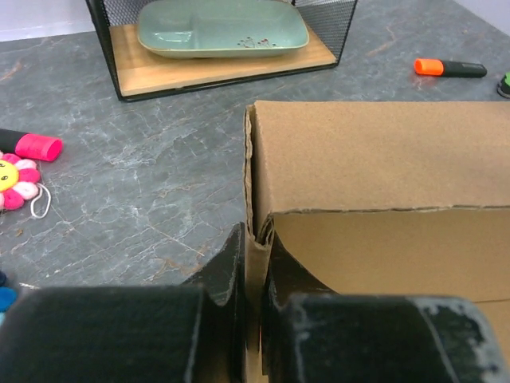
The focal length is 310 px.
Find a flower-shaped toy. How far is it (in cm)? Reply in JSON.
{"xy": [20, 177], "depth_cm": 28.3}
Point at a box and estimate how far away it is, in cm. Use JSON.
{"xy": [385, 195], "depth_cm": 8.0}
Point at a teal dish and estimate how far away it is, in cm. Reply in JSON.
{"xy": [176, 28], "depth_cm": 41.5}
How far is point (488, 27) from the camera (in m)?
0.552
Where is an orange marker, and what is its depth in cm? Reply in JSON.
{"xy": [429, 67], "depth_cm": 43.7}
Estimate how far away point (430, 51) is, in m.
0.491
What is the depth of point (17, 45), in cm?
41.8
